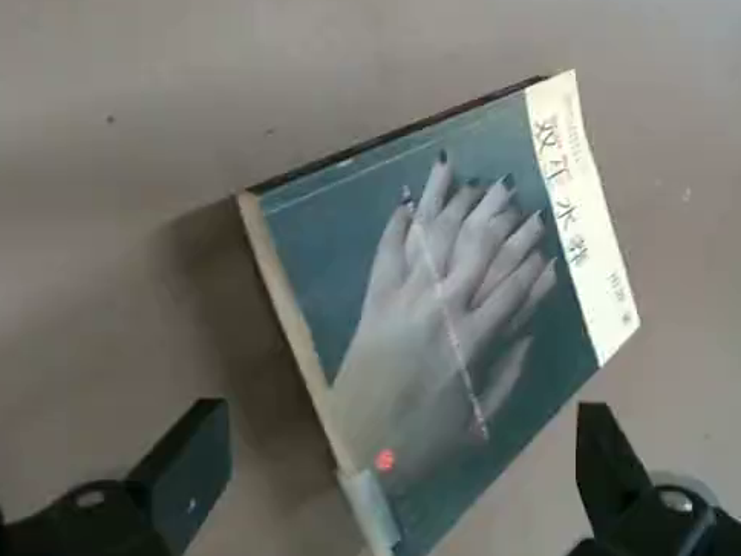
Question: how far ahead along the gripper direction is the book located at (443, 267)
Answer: About 107mm

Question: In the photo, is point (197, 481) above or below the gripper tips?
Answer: Below

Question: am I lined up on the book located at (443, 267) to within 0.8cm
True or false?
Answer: False

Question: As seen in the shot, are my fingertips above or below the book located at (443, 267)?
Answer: Below

